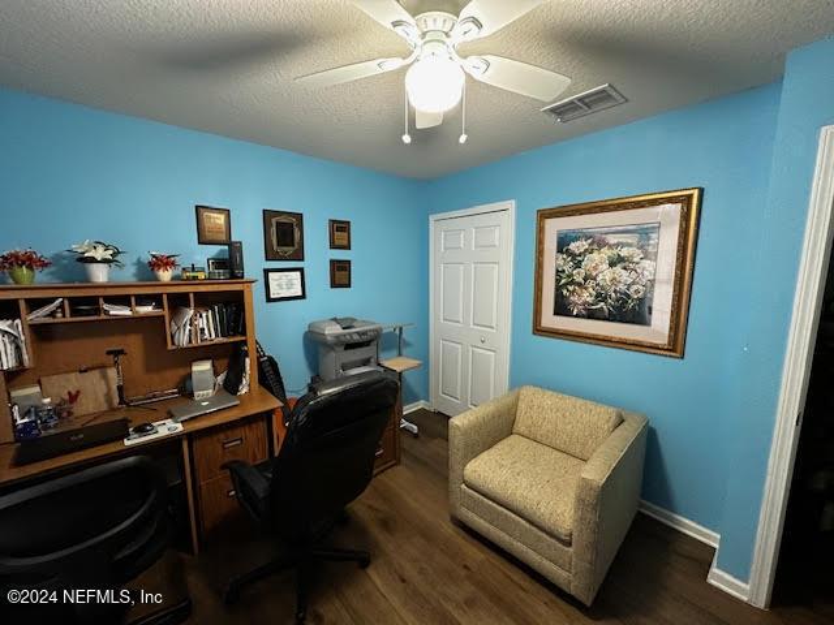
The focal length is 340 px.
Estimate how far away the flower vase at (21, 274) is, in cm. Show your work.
Edges: (6, 274), (35, 274)
Actual span ≈ 13.1 cm
Span in the image = 35 − 6 = 29 px
Depth = focal length × actual span / span in the image = 340 × 13.1 / 29 = 153.6 cm
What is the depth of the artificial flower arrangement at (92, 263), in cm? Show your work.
Edges: (69, 252), (123, 252)
Actual span ≈ 27.2 cm
Span in the image = 123 − 69 = 54 px
Depth = focal length × actual span / span in the image = 340 × 27.2 / 54 = 171.3 cm
